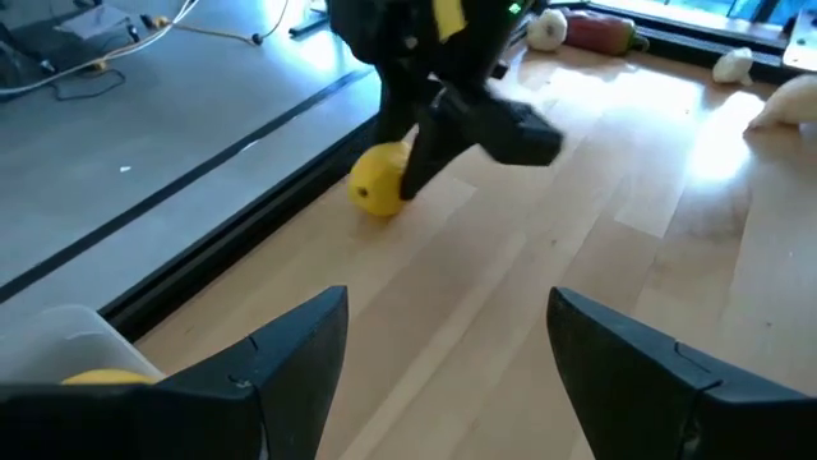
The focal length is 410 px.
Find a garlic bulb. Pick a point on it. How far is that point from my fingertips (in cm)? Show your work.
Where the fingertips would meet: at (450, 306), depth: about 11.0 cm
Garlic bulb: at (549, 26), depth: about 48.4 cm
Forward = object depth - fingertip depth = 48.4 - 11.0 = 37.4 cm
Right of the fingertips: about 15.2 cm
Down from the fingertips: about -26.4 cm
Total distance = sqrt(forward^2 + right^2 + down^2) = sqrt(37.4^2 + 15.2^2 + (-26.4)^2) = 48.2 cm
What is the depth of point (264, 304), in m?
0.268
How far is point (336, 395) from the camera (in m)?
0.229
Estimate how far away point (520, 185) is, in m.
0.343
